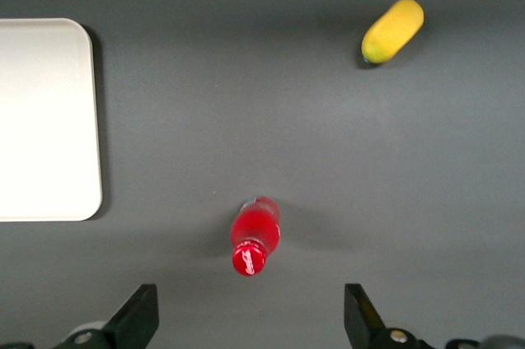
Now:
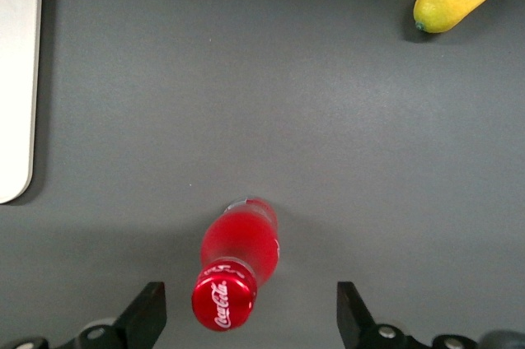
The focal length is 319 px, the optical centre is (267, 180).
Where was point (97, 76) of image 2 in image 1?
[138, 121]
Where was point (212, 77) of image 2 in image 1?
[220, 113]
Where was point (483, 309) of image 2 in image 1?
[436, 259]
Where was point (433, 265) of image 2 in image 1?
[397, 231]
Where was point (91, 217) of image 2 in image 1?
[146, 222]
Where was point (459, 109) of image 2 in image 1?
[404, 115]
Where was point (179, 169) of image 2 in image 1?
[204, 182]
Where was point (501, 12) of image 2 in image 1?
[428, 40]
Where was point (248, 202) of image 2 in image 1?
[257, 201]
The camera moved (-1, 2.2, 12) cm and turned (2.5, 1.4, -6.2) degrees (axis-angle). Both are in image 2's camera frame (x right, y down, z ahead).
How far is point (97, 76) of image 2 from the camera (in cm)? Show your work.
Match in image 1: (138, 121)
Lens distortion: small
Corrected for the turn = (138, 121) rotated by (-2.5, -1.4, 6.2) degrees = (136, 121)
Shift in y = 121 - 76 = 45 px
Pixels from centre = 121 - 180 = -59 px
Depth = (focal length · move down - pixels from centre · move ahead) / shift = (319 · 2.2 - (-59) · 12) / 45 = (701.8 - (-708)) / 45 = 1409.8 / 45 = 31.3 cm
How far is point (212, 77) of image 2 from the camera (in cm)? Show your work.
Match in image 1: (220, 113)
Lens distortion: small
Corrected for the turn = (220, 113) rotated by (-2.5, -1.4, 6.2) degrees = (219, 122)
Shift in y = 122 - 77 = 45 px
Pixels from centre = 122 - 180 = -58 px
Depth = (focal length · move down - pixels from centre · move ahead) / shift = (319 · 2.2 - (-58) · 12) / 45 = (701.8 - (-696)) / 45 = 1397.8 / 45 = 31.1 cm
